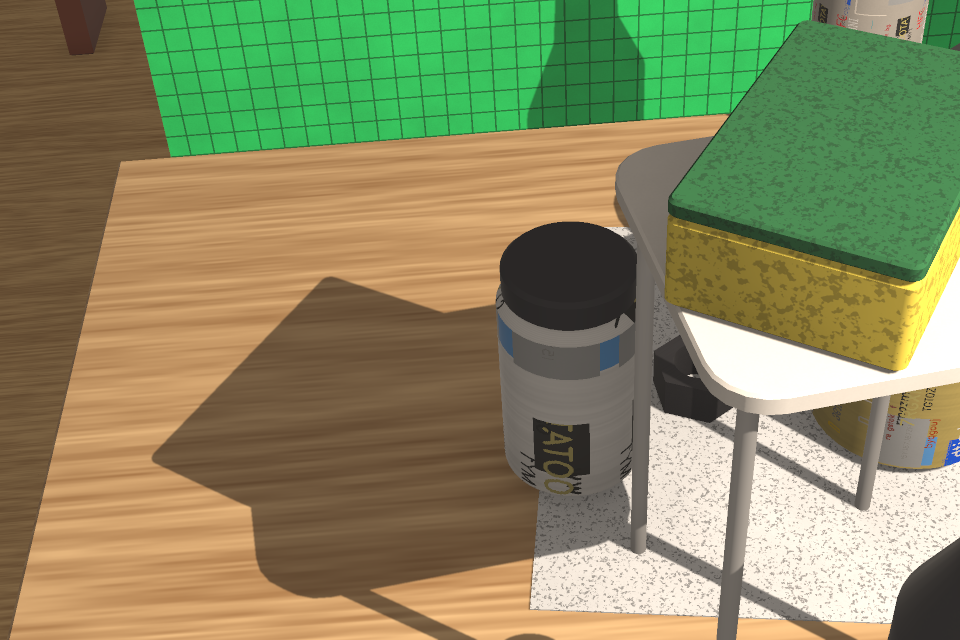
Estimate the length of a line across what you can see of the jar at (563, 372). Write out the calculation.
Real size ≈ 12.3 cm
Edges: (561, 495), (567, 221)
Size in the image = √((567 − 561)² + (495 − 221)²) = 274 px
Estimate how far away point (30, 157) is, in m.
2.52
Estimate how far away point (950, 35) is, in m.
1.05
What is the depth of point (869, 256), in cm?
38.0
